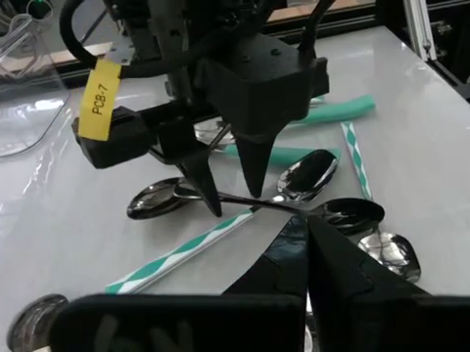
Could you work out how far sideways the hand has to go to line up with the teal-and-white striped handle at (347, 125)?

Around 62mm right.

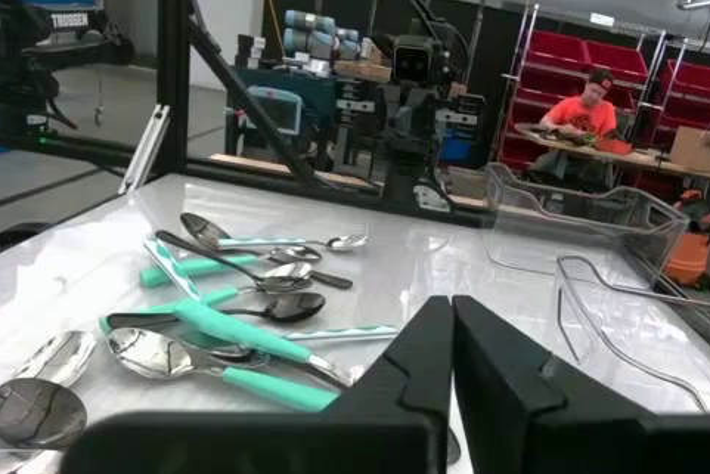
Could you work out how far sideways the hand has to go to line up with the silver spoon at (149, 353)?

Around 182mm left.

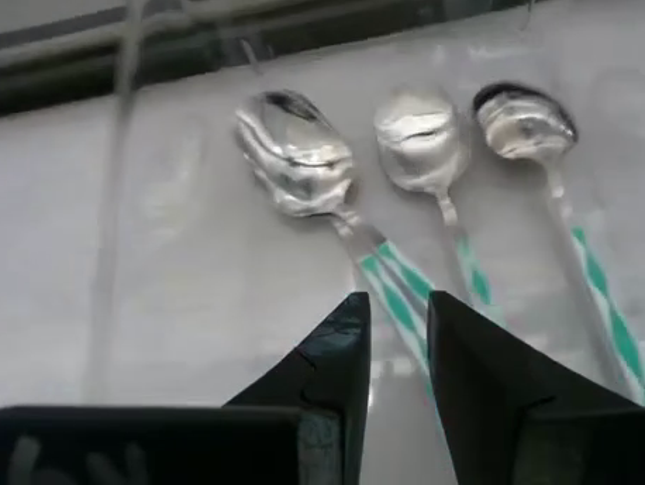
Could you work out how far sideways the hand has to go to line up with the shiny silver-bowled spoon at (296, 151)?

Around 32mm left.

